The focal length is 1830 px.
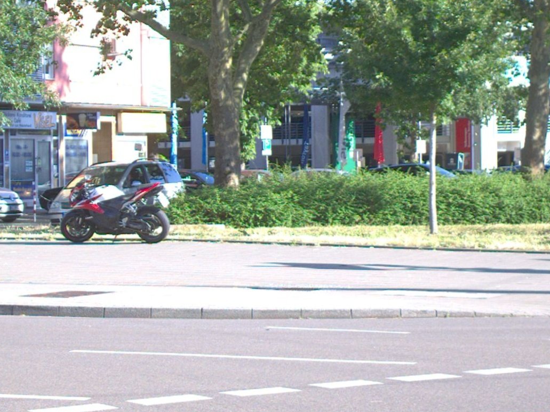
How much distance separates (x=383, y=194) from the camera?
42621mm

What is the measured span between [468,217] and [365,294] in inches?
574

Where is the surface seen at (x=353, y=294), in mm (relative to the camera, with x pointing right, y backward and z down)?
(882, -20523, 987)

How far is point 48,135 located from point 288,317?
44.5 meters

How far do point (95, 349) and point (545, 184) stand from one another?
3062 cm

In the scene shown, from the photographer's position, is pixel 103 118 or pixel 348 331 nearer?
pixel 348 331

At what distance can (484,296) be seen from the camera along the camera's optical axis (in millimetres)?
20206

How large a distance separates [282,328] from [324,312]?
1.95 meters

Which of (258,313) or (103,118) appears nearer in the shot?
(258,313)

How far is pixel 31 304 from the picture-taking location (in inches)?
749

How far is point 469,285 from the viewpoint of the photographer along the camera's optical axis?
2207 cm

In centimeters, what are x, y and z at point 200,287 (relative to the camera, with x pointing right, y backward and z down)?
(-88, -2156, 96)

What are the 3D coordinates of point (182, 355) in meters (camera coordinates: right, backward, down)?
(-0.71, -13.98, 1.14)

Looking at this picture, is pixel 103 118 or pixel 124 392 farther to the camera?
pixel 103 118

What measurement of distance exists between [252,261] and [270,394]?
14.1 meters

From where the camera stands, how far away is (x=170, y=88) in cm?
6909

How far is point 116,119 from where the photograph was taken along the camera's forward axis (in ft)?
220

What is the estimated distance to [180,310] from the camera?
18706 millimetres

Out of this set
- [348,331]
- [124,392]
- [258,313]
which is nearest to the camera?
[124,392]

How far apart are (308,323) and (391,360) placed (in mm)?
3944

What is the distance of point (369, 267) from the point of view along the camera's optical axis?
24.6 m

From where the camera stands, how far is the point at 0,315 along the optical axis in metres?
18.2

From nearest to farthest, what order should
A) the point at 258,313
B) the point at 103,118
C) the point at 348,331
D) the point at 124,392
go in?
the point at 124,392 < the point at 348,331 < the point at 258,313 < the point at 103,118
